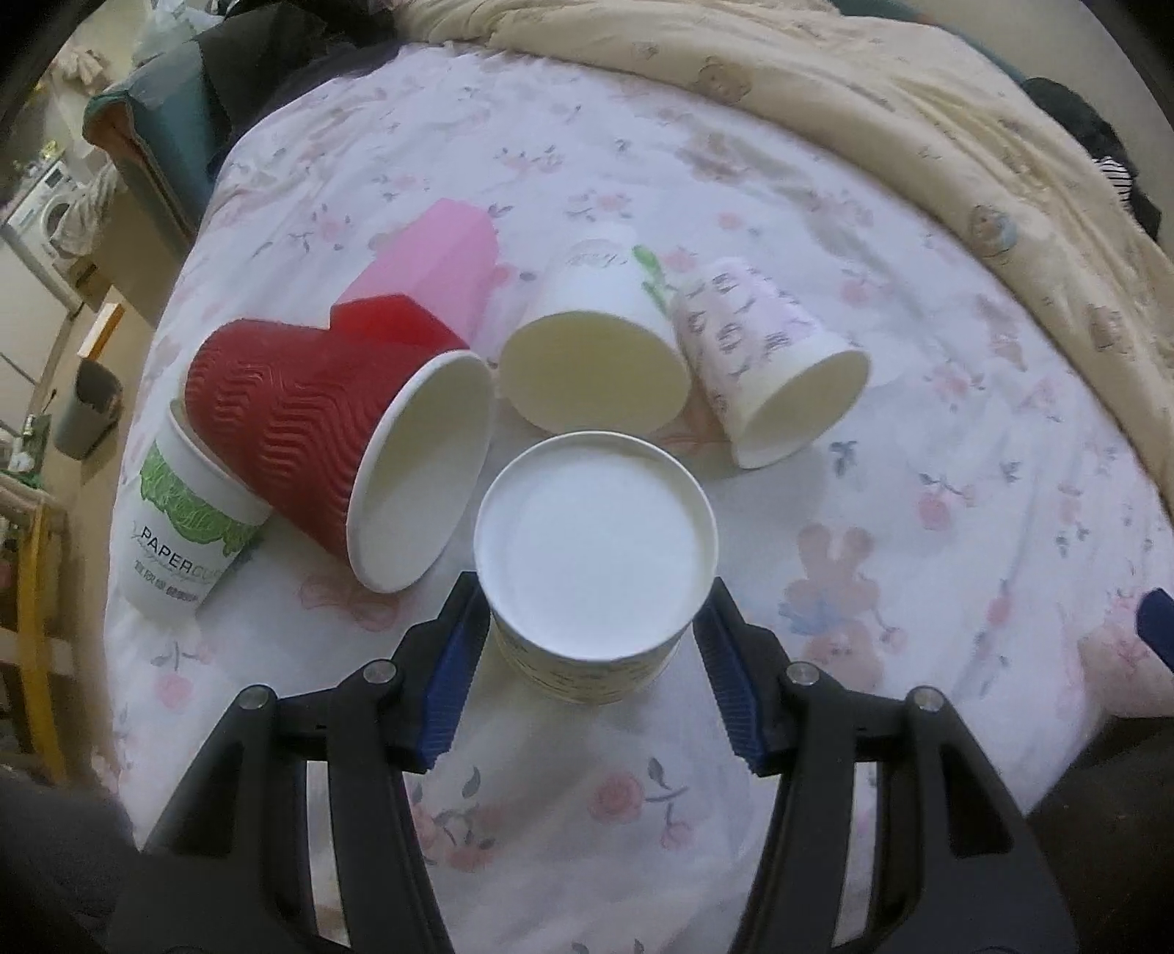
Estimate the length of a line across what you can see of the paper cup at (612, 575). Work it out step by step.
Actual size ≈ 5.1 cm
Opposite edges: (484, 499), (690, 622)
Size in the image = sqrt((690 - 484)^2 + (622 - 499)^2) = 240 px
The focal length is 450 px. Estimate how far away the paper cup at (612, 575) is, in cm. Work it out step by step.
Depth = focal length * actual size / size in the image = 450 * 5.1 / 240 = 9.6 cm
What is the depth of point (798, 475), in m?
0.190
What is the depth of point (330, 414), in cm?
11.0
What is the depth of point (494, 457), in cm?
19.1
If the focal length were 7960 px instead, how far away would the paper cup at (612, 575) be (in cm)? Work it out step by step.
Depth = focal length * actual size / size in the image = 7960 * 5.1 / 240 = 169.2 cm
